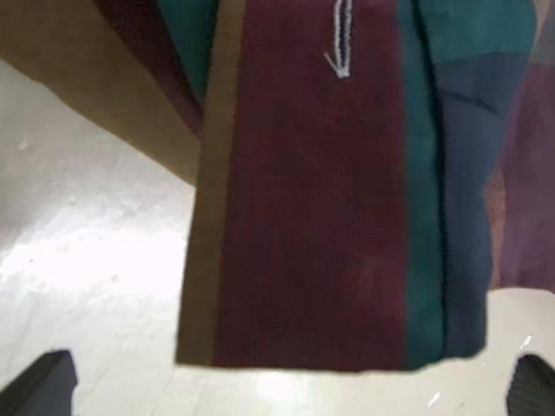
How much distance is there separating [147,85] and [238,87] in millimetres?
35

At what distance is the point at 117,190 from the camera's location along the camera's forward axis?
137 millimetres

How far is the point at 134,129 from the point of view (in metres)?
0.12

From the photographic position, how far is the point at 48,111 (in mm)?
120

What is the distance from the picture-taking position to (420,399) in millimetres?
259

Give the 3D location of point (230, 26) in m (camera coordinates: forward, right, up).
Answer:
(0.091, -0.010, 0.035)

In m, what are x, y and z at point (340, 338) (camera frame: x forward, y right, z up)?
(0.090, 0.011, -0.021)

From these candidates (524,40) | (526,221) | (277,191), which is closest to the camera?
(277,191)

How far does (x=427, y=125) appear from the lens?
9.9cm

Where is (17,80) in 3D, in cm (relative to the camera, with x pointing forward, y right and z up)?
(11.4, -6.3, 3.0)

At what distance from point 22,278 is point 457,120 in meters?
0.12

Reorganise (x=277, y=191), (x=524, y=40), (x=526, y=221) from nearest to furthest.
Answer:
(x=277, y=191)
(x=524, y=40)
(x=526, y=221)

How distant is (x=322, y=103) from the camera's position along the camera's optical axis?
9.4 centimetres

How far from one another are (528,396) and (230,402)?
114 millimetres

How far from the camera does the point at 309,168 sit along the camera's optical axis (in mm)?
92

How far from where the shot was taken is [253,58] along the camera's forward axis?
92 millimetres

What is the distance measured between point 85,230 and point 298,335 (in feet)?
0.25

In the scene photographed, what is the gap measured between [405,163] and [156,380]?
114 mm

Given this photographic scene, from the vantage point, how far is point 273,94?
0.09 meters

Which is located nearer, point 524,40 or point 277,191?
point 277,191

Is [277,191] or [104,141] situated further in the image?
[104,141]

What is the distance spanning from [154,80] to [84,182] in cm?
3.6

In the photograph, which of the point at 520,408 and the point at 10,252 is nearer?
the point at 520,408
